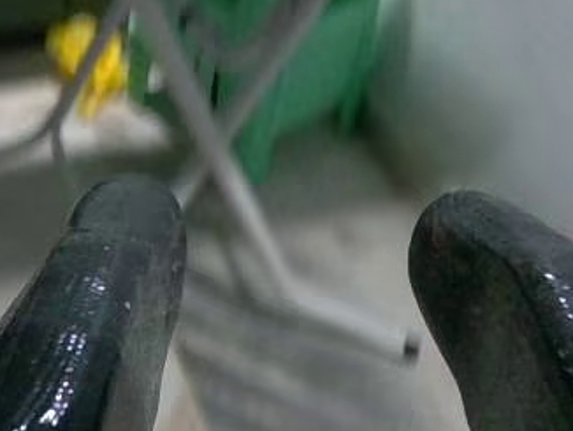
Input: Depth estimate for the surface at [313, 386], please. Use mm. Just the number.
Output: 966
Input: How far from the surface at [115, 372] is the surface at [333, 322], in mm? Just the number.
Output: 938
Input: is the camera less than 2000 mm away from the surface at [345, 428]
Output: yes
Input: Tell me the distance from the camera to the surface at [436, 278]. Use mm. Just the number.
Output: 98
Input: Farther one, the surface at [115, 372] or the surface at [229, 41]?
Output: surface at [229, 41]
